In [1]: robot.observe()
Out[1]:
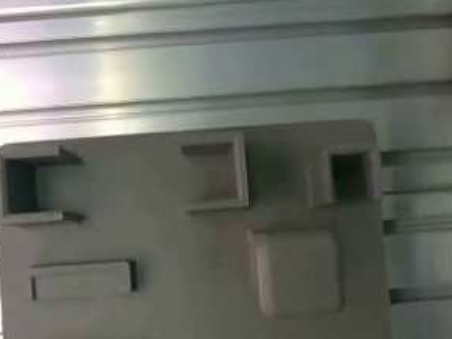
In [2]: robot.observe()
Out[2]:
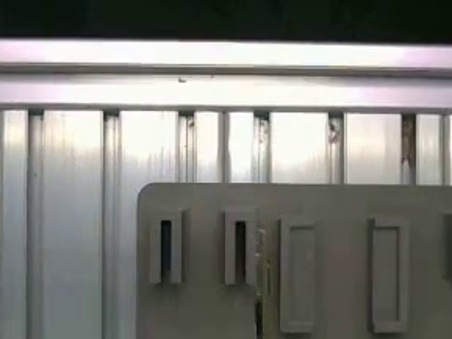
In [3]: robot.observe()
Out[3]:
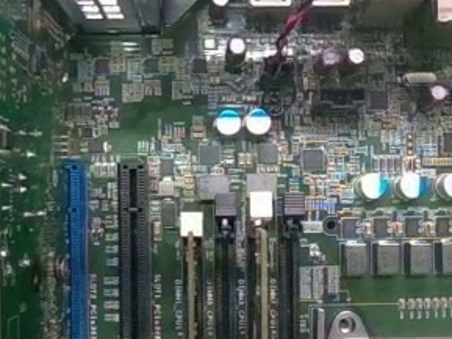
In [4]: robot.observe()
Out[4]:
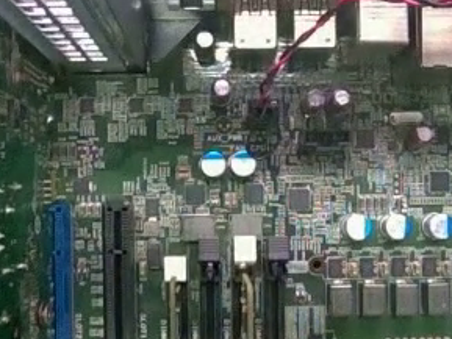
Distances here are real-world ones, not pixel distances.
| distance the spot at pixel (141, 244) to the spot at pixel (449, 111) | 109 mm. |
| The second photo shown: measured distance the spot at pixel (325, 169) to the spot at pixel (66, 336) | 163 mm. |
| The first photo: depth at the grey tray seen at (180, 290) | 344 mm. |
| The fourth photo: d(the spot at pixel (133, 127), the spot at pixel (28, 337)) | 74 mm. |
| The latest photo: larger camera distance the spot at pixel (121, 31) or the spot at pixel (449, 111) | The spot at pixel (449, 111). |
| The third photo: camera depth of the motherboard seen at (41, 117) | 159 mm. |
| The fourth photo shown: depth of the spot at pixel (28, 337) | 160 mm. |
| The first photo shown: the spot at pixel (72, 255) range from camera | 344 mm. |
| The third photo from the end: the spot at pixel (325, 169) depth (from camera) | 332 mm. |
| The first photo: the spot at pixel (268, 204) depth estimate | 351 mm. |
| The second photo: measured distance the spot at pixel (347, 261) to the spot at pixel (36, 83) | 189 mm. |
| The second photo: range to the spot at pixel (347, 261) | 321 mm. |
